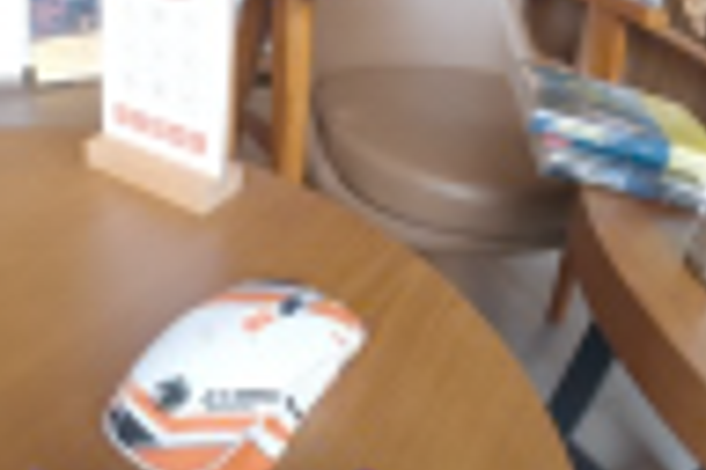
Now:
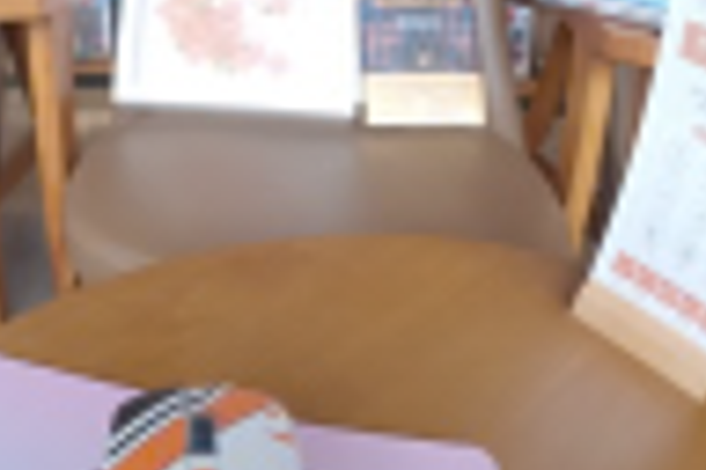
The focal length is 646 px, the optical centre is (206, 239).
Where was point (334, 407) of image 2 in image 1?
out of view
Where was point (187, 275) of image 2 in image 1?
out of view
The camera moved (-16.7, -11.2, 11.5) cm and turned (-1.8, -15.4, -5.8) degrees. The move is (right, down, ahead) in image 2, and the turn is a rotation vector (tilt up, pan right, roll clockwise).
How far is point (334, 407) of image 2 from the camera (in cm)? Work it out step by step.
Same point in image 1: out of view, so can't triangulate
Estimated depth ≈ 28.9 cm
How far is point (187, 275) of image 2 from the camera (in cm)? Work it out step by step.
Same point in image 1: out of view, so can't triangulate
Estimated depth ≈ 36.9 cm
